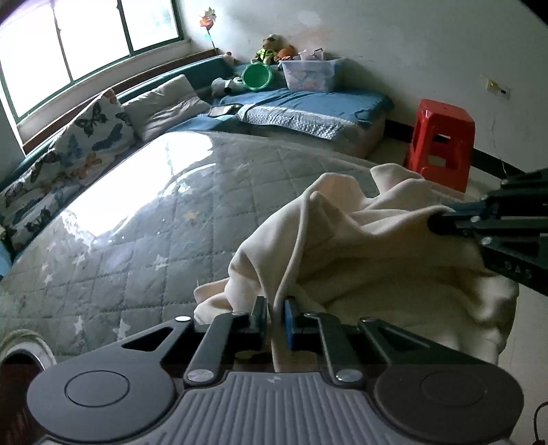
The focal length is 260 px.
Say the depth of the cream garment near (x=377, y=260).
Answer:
Estimated at 7.6 in.
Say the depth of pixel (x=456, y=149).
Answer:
Estimated at 42.7 in.
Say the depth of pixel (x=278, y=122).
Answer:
Estimated at 54.4 in.
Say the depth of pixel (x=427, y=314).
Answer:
Estimated at 6.8 in.
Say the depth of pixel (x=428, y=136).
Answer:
Estimated at 39.9 in.
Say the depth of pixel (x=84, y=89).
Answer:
Estimated at 60.5 in.
